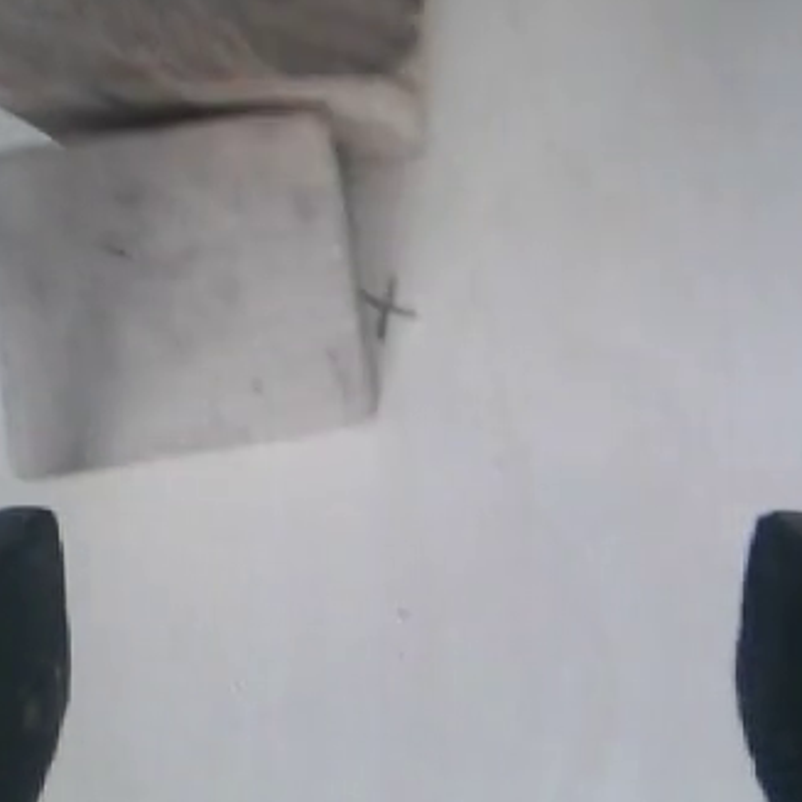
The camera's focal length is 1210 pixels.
The smallest cube at column 177, row 297 - right of the hand or not?
Answer: No
Tell me how much farther the gripper must advance to line up with the smallest cube at column 177, row 297.
Answer: 2.4 cm
How much up-down offset separates the smallest cube at column 177, row 297 from the TCP's approach line in the tool frame?
Answer: Up: 2.1 cm
